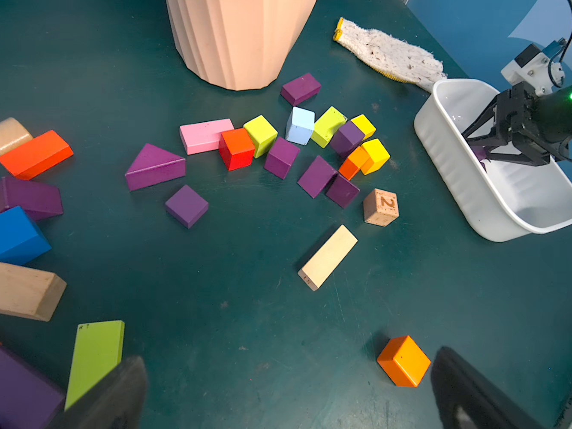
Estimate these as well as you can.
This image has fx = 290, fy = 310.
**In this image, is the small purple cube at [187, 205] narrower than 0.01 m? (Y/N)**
N

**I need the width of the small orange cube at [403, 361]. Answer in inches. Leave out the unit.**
1.5

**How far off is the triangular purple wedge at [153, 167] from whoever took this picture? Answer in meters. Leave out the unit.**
0.278

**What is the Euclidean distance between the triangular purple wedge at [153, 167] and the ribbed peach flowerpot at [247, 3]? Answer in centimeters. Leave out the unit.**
17.5

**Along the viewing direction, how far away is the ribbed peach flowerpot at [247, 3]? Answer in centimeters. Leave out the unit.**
28.2

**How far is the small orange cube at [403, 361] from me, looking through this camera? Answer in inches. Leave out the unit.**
10.3

